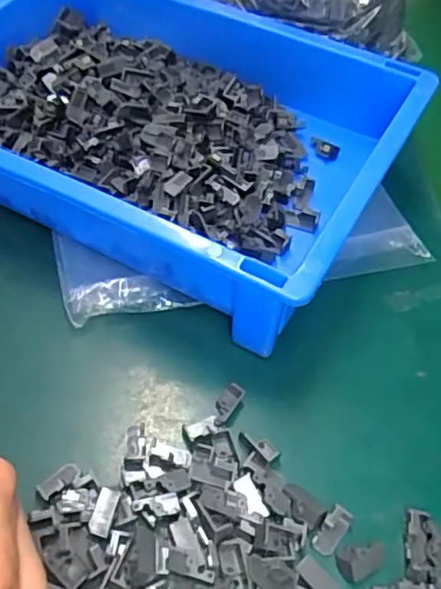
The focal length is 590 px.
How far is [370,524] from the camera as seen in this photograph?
28.7cm

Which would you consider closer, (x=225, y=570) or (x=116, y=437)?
(x=225, y=570)

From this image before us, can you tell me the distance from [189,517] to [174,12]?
1.135 ft

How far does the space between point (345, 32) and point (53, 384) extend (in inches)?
12.18

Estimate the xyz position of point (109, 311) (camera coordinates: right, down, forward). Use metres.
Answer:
(-0.065, 0.010, 0.342)

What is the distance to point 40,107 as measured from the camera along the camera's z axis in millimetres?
401

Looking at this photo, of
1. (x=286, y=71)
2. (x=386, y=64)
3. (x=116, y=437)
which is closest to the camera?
(x=116, y=437)

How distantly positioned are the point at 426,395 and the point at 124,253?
0.188m

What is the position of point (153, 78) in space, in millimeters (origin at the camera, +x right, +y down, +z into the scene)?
(-47, -149, 404)

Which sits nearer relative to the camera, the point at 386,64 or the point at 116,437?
the point at 116,437

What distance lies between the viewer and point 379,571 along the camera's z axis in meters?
0.272

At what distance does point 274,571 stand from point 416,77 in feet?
0.987

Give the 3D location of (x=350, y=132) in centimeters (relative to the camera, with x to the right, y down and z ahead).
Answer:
(9.3, -11.6, 42.8)

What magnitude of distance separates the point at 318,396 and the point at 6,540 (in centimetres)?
19.3

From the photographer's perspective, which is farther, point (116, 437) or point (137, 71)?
point (137, 71)

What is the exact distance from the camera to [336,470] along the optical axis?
300 millimetres

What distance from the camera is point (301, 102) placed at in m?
0.437

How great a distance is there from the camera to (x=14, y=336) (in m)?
0.333

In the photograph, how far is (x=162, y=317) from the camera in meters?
0.342

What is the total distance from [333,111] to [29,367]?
0.279 meters

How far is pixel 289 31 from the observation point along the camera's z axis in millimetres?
402

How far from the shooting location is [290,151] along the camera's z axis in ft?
1.326

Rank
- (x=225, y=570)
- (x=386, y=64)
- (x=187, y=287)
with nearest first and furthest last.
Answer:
(x=225, y=570), (x=187, y=287), (x=386, y=64)
